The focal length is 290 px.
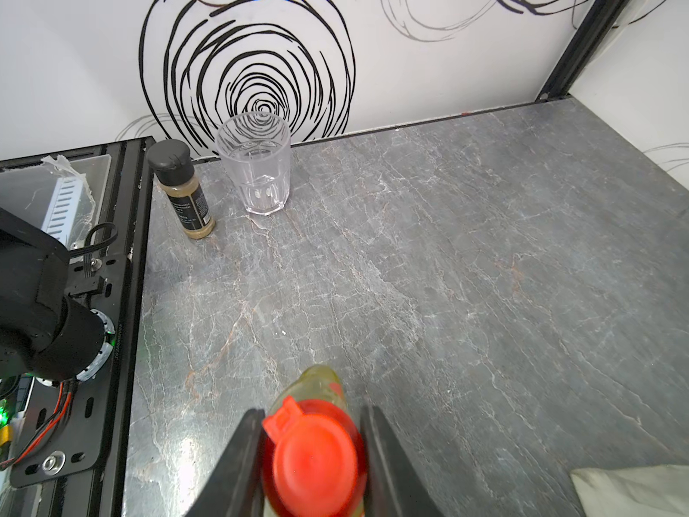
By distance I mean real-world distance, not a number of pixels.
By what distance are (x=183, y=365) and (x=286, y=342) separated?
102mm

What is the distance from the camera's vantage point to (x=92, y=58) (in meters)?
0.333

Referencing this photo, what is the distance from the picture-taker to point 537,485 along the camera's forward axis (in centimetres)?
25.0

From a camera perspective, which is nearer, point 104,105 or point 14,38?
point 14,38

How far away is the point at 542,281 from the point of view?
0.350 m

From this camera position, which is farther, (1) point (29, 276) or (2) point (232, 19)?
(2) point (232, 19)

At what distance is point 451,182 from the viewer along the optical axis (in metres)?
0.421

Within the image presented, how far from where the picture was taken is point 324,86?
0.459m

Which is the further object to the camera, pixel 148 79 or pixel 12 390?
pixel 148 79

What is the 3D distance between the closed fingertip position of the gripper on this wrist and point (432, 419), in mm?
209

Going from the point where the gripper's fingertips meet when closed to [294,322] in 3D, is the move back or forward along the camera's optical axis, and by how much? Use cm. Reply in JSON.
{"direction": "forward", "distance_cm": 20.4}

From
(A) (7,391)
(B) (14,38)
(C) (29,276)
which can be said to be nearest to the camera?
(C) (29,276)

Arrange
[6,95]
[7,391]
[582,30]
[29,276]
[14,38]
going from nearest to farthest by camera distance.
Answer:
[29,276] → [7,391] → [14,38] → [6,95] → [582,30]

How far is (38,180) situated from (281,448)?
535mm

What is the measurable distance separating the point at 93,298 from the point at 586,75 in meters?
0.820

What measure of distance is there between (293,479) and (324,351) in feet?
0.724

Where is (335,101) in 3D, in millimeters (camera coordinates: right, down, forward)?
(-19, -245, 483)

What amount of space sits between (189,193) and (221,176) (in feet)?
0.384

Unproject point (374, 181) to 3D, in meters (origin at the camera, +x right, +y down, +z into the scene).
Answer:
(0.039, -0.101, 0.412)

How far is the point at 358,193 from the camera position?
1.308 ft

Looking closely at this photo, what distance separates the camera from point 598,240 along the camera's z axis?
0.386 meters

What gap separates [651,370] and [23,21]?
0.742 m

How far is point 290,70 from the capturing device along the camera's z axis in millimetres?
424

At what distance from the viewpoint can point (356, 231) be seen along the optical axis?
1.199 feet

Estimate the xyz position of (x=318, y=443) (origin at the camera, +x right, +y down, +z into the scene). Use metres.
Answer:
(-0.007, 0.044, 0.073)

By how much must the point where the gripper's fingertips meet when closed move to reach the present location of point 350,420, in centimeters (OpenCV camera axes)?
(1.2, -0.8, -1.3)

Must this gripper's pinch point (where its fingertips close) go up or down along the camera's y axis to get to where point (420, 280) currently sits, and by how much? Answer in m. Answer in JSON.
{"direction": "up", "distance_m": 0.028}
